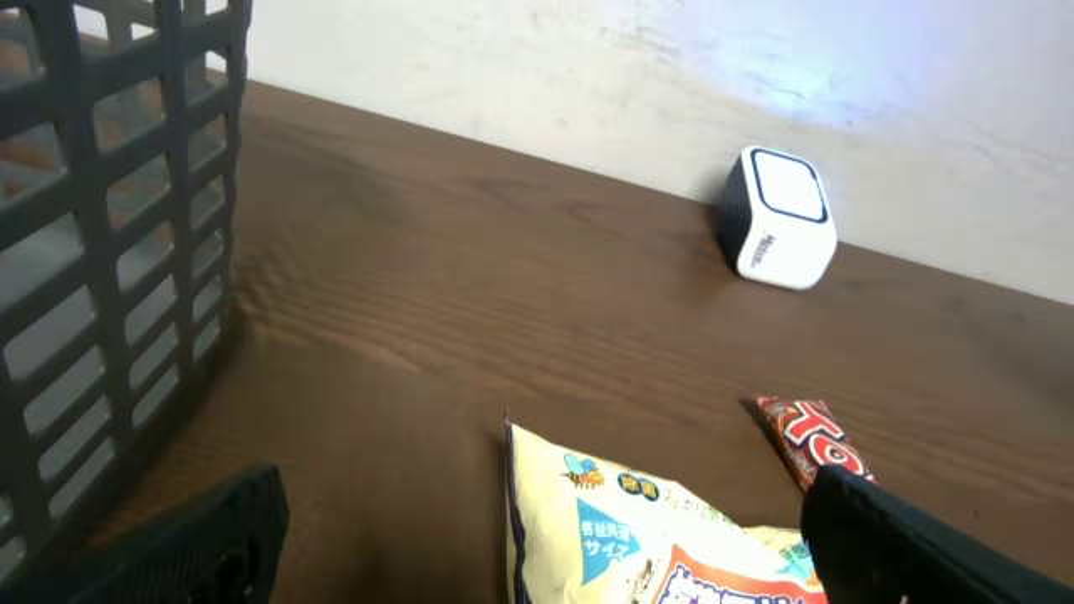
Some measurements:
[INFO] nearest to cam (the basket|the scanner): the basket
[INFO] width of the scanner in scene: 119 millimetres
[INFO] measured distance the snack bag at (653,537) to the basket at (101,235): 200 millimetres
